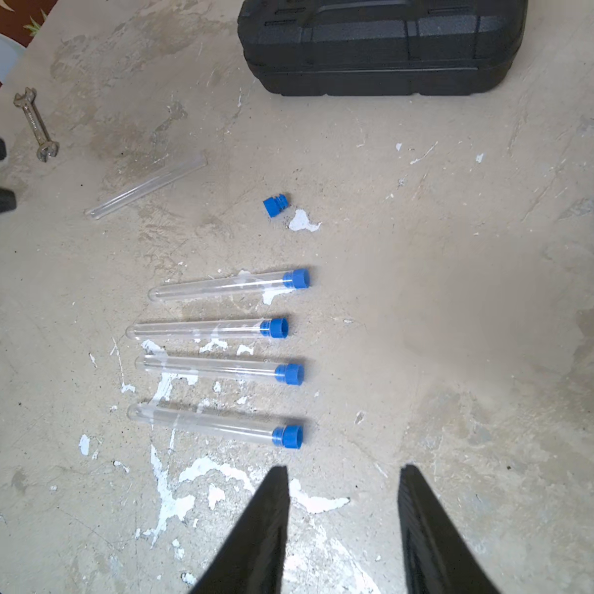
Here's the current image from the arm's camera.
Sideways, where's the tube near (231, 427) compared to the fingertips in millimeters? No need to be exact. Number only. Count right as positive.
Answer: -91
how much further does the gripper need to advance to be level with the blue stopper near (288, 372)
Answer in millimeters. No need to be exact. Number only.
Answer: 145
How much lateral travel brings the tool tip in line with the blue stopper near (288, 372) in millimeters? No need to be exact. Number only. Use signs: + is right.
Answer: -42
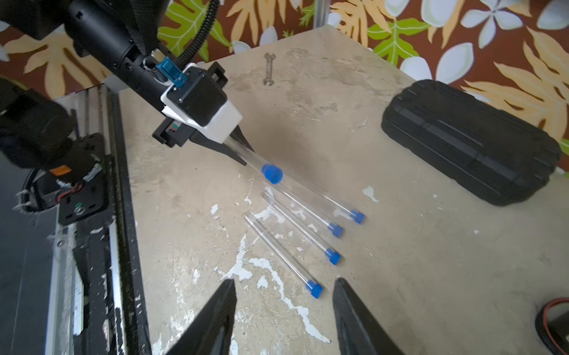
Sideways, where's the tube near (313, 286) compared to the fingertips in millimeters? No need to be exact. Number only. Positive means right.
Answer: 39
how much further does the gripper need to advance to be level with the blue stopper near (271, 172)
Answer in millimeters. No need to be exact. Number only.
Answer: 119
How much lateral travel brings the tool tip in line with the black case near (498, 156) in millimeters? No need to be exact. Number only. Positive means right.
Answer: 327
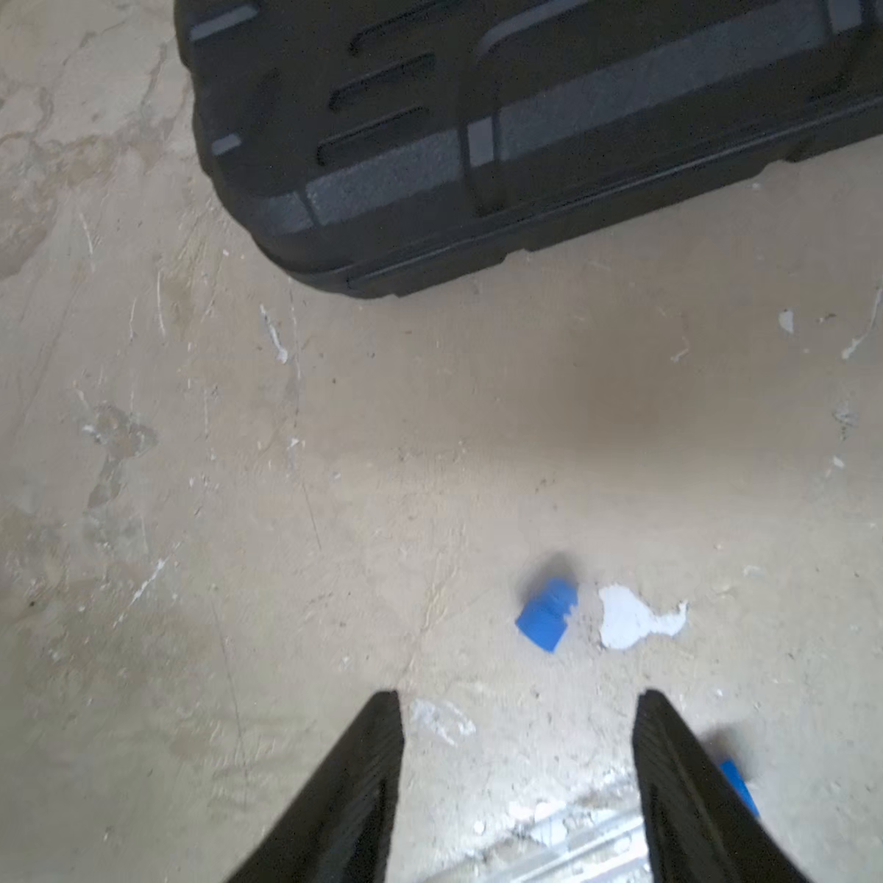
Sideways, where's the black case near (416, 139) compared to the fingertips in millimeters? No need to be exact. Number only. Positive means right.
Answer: -26
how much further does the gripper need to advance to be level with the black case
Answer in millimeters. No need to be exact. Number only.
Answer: 83
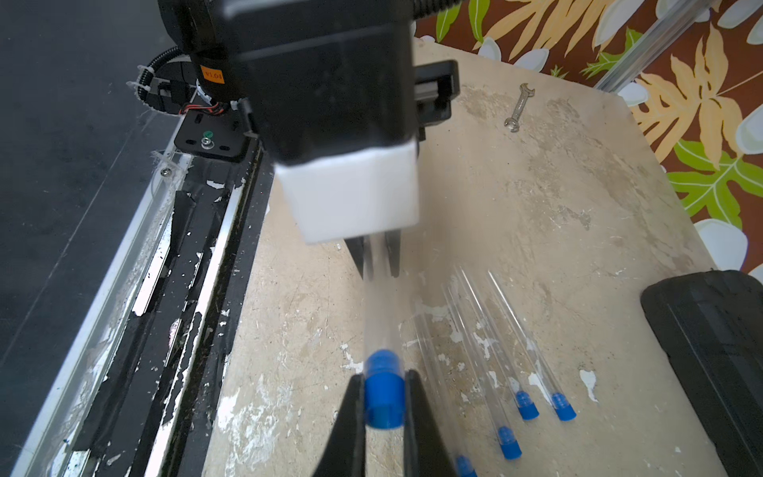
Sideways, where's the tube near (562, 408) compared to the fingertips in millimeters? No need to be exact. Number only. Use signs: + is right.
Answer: 184
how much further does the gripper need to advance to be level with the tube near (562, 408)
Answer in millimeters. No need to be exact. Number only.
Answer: 109
